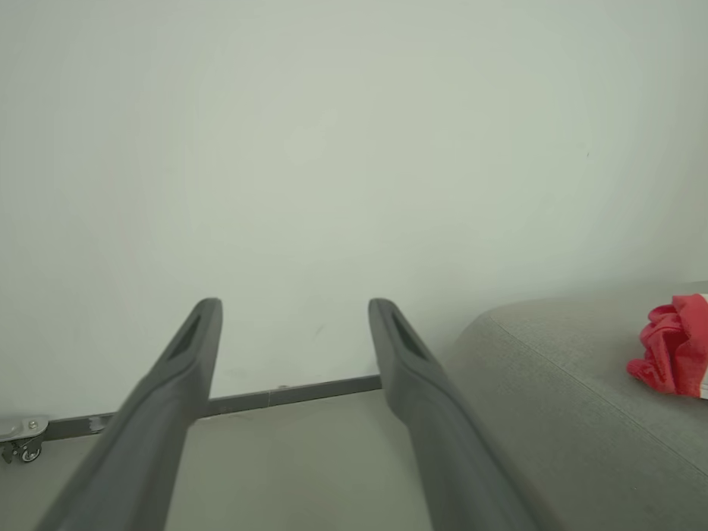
Question: How far back from the lens is the grey seat at (575, 418)?
Answer: around 0.532 m

Question: How far does point (596, 364) lie from the point of view of this shot?
Answer: around 0.564 m

Question: Please compare point (14, 268) and point (650, 485) and say which is nearer to the camera.
Answer: point (650, 485)

Question: How much distance separates the camera from point (620, 276)?
Answer: around 1.156 m

